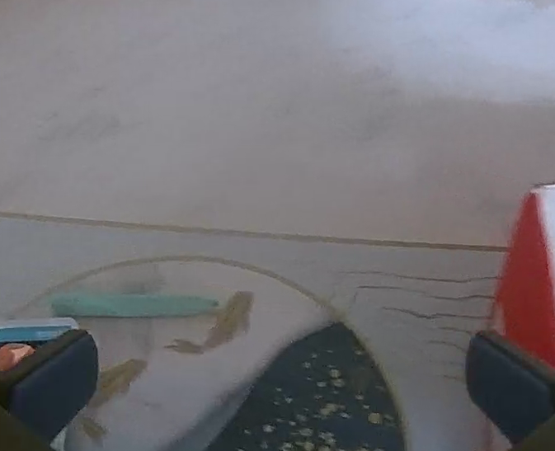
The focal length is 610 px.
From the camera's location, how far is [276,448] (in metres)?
0.279

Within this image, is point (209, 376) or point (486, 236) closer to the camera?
point (209, 376)

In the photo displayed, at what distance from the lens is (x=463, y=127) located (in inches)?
15.96

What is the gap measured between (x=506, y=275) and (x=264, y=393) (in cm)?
13.0

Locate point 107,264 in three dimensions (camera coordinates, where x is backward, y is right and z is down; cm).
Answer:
(-35.9, -10.2, 2.4)

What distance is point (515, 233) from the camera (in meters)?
0.239

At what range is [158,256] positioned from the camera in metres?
0.360

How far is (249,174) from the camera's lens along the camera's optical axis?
395mm

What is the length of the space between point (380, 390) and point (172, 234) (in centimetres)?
15.7

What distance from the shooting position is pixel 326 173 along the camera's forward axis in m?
0.391

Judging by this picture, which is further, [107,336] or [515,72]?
[515,72]

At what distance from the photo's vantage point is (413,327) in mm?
314

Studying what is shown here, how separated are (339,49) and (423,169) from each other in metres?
0.146

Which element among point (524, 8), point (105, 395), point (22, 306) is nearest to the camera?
point (105, 395)

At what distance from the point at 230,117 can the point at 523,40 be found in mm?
251

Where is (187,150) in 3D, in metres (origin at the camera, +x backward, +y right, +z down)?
(-0.417, -0.062, -0.051)

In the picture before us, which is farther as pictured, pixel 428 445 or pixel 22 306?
pixel 22 306

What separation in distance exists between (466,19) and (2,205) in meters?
0.402

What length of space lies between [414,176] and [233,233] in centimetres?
11.9

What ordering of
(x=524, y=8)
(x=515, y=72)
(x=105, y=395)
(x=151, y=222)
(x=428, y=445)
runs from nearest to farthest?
(x=428, y=445), (x=105, y=395), (x=151, y=222), (x=515, y=72), (x=524, y=8)

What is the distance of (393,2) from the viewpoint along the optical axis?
0.515 meters

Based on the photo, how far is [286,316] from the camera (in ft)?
1.071

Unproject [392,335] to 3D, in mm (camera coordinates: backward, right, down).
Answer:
(-312, 59, 58)
